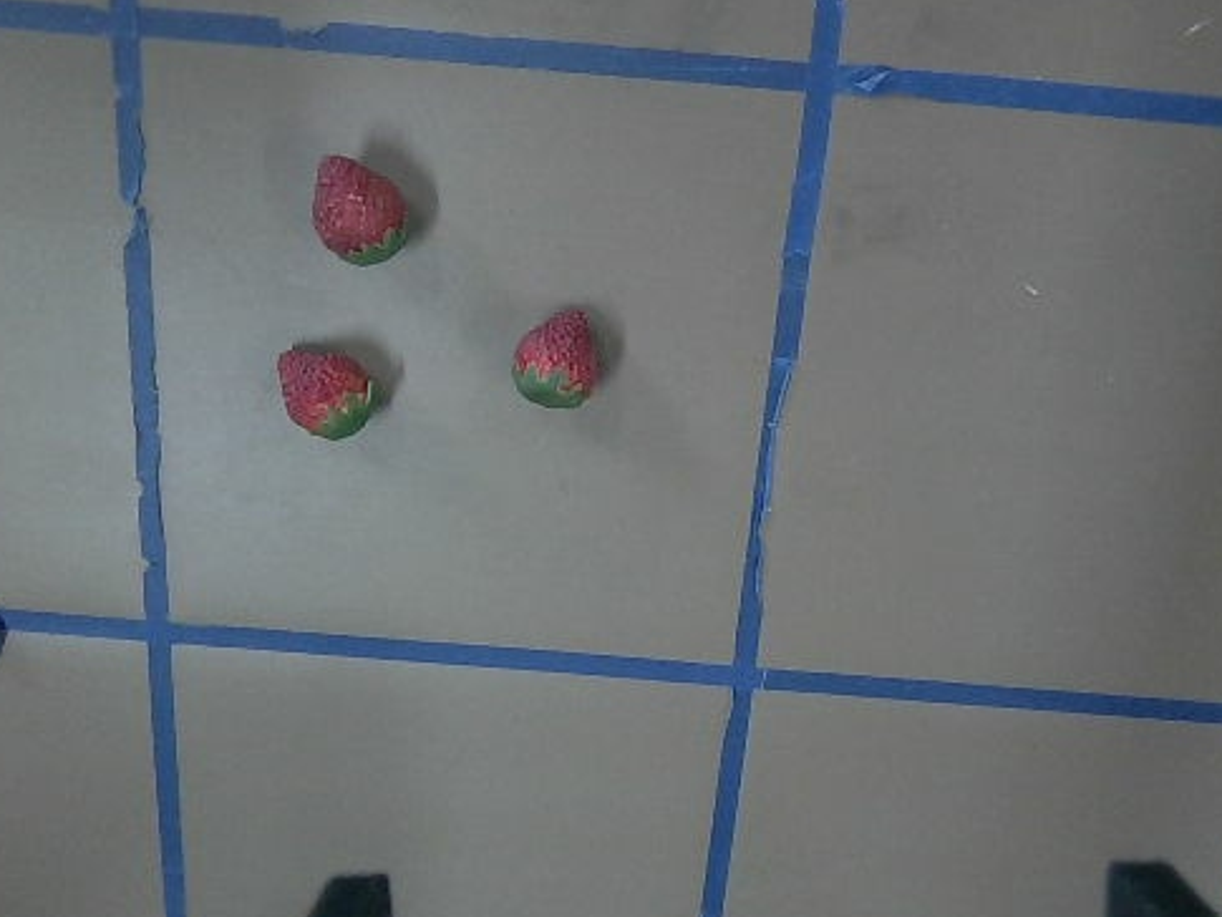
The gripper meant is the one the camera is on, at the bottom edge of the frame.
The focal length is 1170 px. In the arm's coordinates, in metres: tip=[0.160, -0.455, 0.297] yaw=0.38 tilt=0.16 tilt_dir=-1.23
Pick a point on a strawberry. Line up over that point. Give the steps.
Strawberry: pixel (361, 212)
Where the gripper would land: (695, 420)
Offset right in the image ≈ -0.113 m
Offset up in the image ≈ 0.082 m
Image right, in the arm's axes = (cos(yaw), sin(yaw)) = (cos(0.38), sin(0.38)) = (0.929, 0.371)
Image up, in the arm's axes = (-sin(yaw), cos(yaw)) = (-0.371, 0.929)
Move = offset right · image right + offset up · image up = -0.113 · (0.929, 0.371) + 0.082 · (-0.371, 0.929) = (-0.135, 0.034) m
Target = tip + move = (0.160, -0.455) + (-0.135, 0.034) = (0.025, -0.421) m
Length of the move = √((-0.135)² + 0.034²) = 0.139 m
Lined up before moving (within 0.02 m)? 0.139 ≥ 0.02, so no
